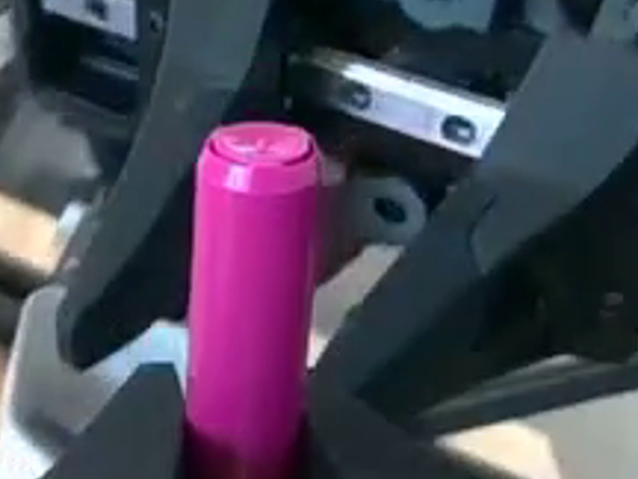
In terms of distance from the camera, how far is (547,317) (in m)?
0.163

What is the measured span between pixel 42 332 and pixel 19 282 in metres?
0.135

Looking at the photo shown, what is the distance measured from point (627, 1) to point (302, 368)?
0.361 feet

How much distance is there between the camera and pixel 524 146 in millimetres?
148

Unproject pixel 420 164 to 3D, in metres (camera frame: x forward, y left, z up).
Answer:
(0.189, -0.018, 0.014)

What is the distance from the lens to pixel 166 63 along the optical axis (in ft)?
0.527

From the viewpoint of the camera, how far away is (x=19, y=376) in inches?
17.98

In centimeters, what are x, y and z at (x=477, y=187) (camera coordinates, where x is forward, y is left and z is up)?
(14.5, -2.2, 0.7)

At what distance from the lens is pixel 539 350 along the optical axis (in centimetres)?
16.7

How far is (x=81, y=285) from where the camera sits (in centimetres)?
13.3

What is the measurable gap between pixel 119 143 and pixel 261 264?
0.464 ft

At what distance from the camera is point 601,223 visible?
154mm

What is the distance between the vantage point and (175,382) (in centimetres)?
9.9

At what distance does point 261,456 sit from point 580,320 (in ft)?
0.305

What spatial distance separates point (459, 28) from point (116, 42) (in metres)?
0.077

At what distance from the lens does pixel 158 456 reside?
79 mm

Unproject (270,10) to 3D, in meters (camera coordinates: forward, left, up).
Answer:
(0.162, 0.009, 0.038)
